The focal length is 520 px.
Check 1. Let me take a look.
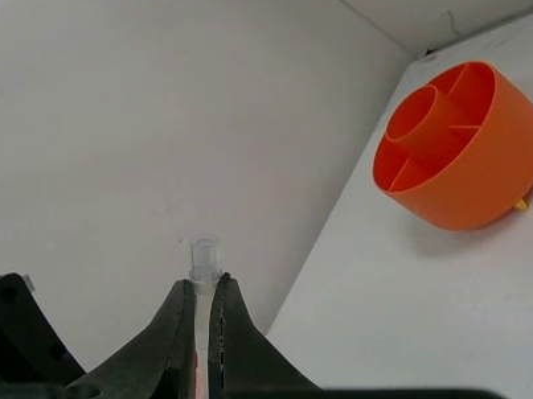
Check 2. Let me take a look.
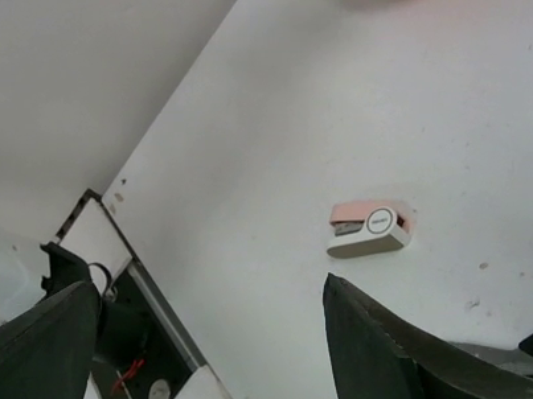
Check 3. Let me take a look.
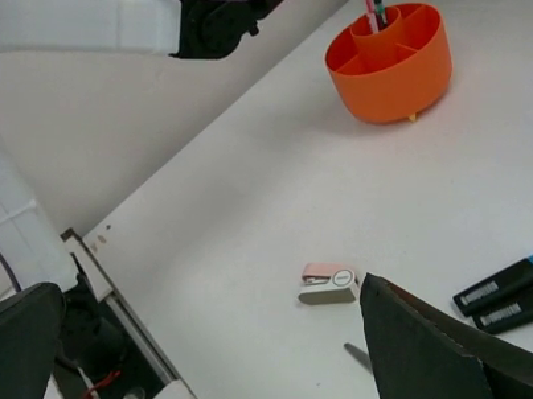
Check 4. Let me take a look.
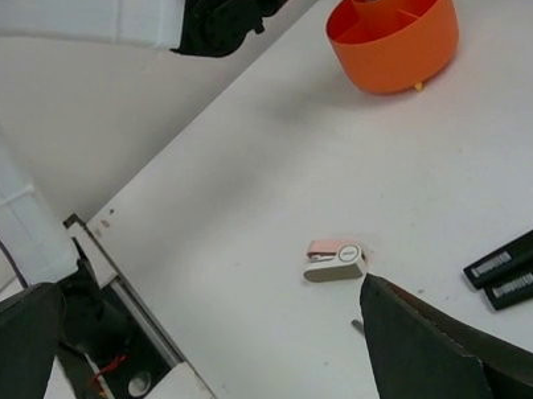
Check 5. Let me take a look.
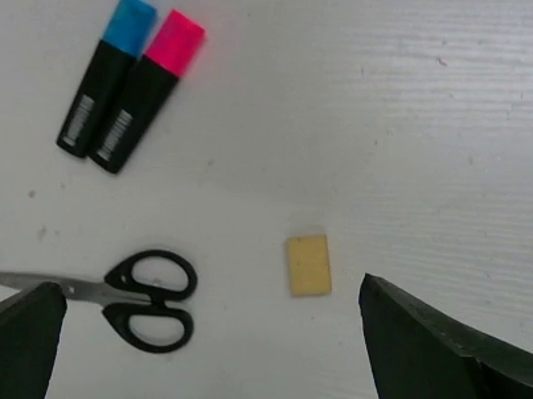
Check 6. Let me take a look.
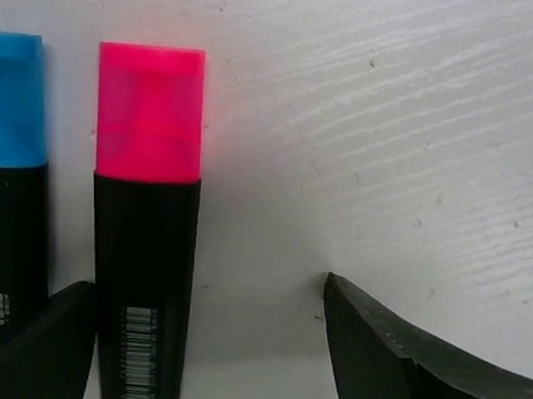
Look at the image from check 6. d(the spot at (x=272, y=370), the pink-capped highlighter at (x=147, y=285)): 5.1 centimeters.
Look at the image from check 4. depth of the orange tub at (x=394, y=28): 64.0 centimeters.
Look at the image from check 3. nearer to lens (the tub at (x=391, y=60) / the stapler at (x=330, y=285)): The stapler.
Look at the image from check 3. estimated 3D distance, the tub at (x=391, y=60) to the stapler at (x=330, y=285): 30.3 centimeters.
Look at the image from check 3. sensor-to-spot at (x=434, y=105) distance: 69.4 centimeters.
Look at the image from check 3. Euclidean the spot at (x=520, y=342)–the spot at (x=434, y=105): 34.7 centimeters.
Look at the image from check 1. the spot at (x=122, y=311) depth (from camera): 71.4 centimeters.
